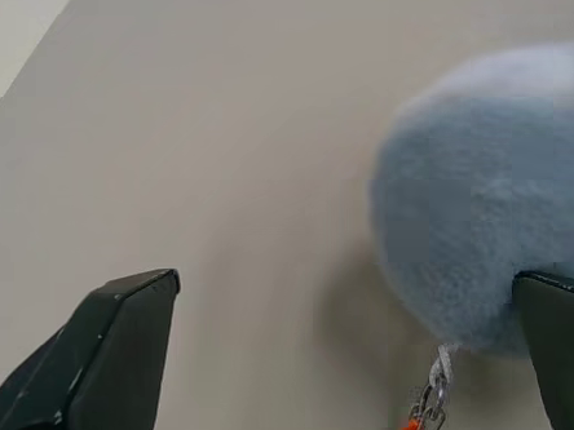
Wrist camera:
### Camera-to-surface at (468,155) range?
Roughly 0.101 m.

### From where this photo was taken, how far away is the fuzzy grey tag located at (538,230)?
Roughly 0.094 m.

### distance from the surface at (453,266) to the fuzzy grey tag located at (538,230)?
Roughly 0.018 m.

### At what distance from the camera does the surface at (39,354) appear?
Roughly 0.067 m.

